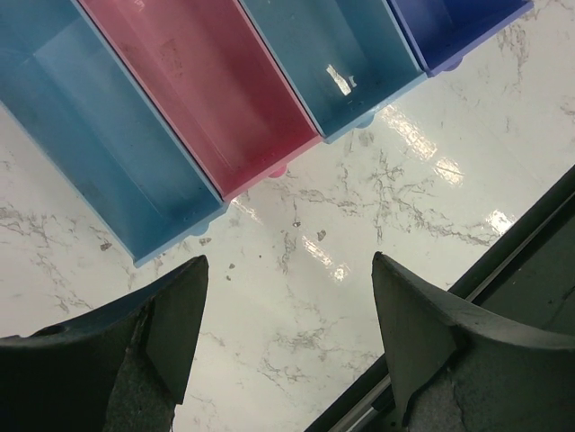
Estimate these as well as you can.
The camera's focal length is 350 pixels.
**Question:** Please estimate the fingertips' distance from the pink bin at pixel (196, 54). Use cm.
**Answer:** ~19.8 cm.

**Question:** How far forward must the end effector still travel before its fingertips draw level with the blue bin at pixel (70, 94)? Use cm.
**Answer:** ~16.2 cm.

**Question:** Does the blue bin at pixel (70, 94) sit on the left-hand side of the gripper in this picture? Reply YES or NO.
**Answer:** YES.

